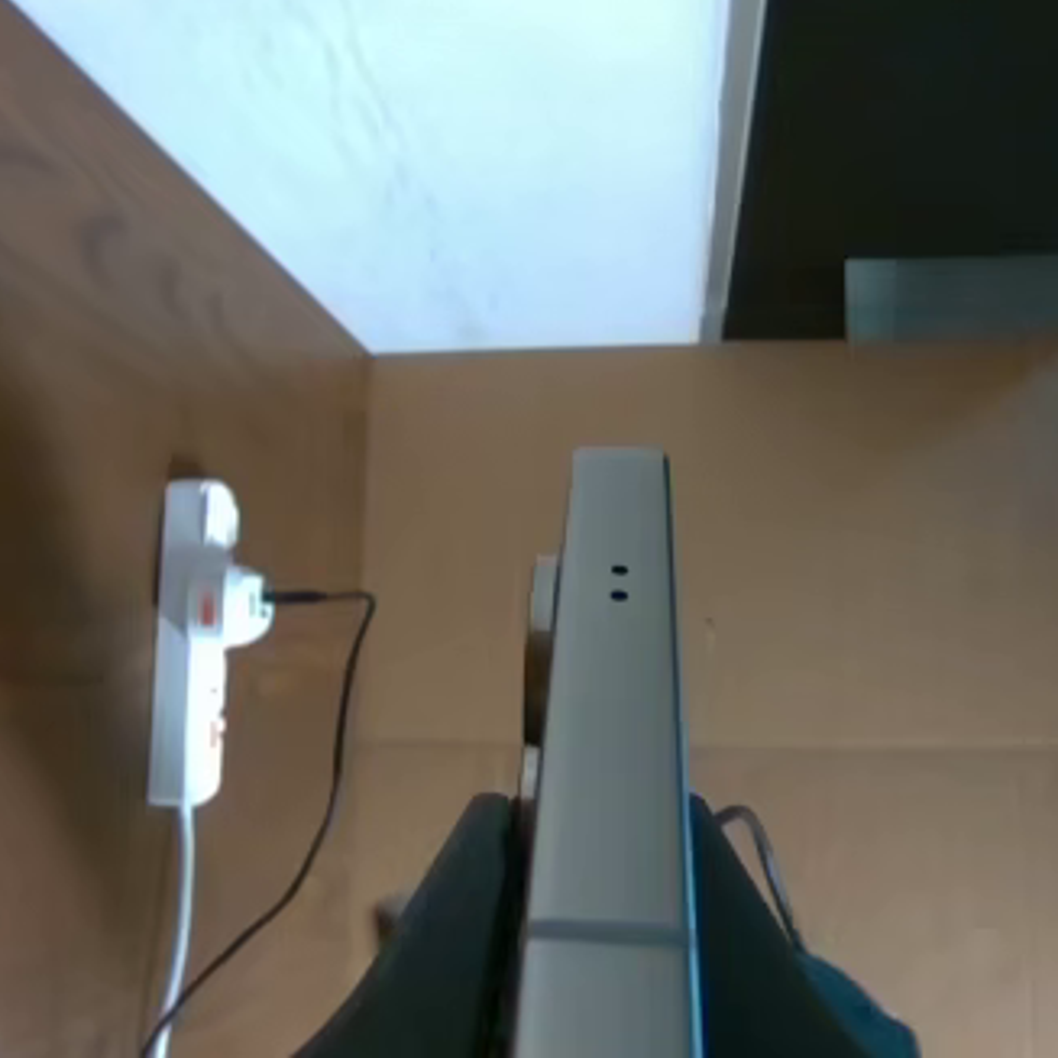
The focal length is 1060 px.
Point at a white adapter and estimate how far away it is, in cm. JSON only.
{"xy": [215, 616], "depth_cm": 65.6}
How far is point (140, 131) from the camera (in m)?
0.66
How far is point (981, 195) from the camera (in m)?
0.93
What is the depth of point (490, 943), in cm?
6.9
